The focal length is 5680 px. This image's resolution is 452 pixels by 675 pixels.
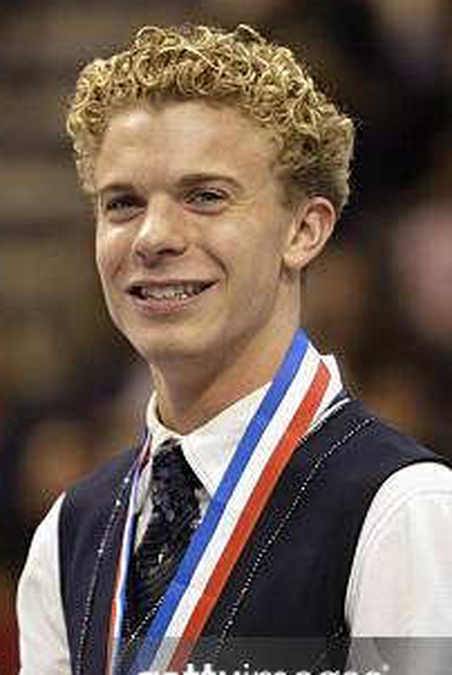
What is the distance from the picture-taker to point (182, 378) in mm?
5852

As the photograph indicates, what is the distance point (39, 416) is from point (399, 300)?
1.04 metres

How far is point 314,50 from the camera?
640 inches

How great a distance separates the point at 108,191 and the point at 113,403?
960cm

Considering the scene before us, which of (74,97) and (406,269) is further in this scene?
(406,269)

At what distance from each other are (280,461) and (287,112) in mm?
357

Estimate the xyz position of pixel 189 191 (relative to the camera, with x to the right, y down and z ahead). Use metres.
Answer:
(-0.04, -0.15, 5.72)

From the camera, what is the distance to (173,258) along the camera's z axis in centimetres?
570

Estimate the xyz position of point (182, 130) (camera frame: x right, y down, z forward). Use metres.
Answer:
(-0.04, -0.21, 5.72)

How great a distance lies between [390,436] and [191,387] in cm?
26

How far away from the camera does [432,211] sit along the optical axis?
16.3 metres

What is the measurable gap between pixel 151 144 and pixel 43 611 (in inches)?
28.4

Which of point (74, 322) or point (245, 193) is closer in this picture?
point (245, 193)

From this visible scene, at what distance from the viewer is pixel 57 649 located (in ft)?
20.3

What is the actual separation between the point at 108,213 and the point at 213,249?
0.21 metres

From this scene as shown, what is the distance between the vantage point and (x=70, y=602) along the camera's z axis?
6.10m

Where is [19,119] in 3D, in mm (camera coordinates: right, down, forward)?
(-695, -732, 19100)

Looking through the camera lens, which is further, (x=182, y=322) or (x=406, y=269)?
(x=406, y=269)

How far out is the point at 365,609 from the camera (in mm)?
5437

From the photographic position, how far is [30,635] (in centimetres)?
627

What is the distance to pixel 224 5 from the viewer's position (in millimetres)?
17186
